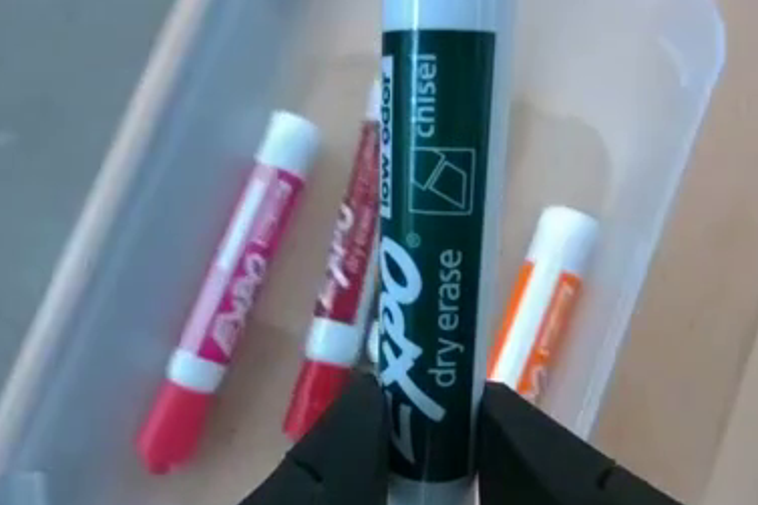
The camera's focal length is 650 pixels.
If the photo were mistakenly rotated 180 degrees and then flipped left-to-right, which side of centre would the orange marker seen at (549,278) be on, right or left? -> right
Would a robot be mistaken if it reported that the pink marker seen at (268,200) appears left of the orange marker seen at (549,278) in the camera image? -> no
